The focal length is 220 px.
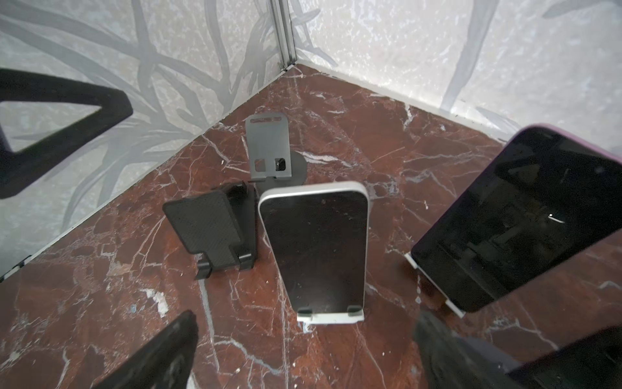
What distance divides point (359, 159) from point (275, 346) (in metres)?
0.257

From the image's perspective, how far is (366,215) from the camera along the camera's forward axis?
0.463ft

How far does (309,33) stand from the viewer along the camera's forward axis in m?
0.499

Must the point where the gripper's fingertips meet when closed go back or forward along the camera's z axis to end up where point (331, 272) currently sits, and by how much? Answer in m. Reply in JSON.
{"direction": "forward", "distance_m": 0.086}

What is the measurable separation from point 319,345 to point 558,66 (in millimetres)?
416

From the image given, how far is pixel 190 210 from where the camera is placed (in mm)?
230

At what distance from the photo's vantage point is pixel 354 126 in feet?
1.246

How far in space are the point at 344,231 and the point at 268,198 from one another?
56mm

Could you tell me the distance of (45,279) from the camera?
31.8cm

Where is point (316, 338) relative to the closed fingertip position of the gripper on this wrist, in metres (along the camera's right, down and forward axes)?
(0.015, 0.087, 0.133)

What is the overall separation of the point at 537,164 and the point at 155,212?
1.456 feet

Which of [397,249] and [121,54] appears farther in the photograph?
[121,54]

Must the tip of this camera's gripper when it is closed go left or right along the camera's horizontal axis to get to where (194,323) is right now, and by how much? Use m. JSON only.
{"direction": "left", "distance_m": 0.044}

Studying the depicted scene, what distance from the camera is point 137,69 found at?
386mm

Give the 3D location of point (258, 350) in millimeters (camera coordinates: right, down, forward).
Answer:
(-46, 152, 229)

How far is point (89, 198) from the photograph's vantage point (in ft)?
1.401

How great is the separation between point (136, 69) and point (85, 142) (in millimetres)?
350

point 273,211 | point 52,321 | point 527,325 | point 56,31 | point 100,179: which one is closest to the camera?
point 273,211

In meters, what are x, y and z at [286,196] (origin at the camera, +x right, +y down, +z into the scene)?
(-0.010, 0.000, 0.135)

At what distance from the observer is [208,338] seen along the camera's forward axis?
0.243m

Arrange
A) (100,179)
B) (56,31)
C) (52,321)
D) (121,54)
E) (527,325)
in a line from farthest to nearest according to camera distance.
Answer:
(100,179), (121,54), (56,31), (52,321), (527,325)

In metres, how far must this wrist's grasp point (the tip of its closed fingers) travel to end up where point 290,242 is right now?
0.069

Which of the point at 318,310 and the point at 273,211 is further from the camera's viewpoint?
the point at 318,310

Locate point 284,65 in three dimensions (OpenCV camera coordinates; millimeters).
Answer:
(-47, -320, 573)

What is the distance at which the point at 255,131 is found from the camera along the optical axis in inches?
11.41

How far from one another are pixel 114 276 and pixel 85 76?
29.6cm

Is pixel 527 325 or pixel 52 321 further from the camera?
pixel 52 321
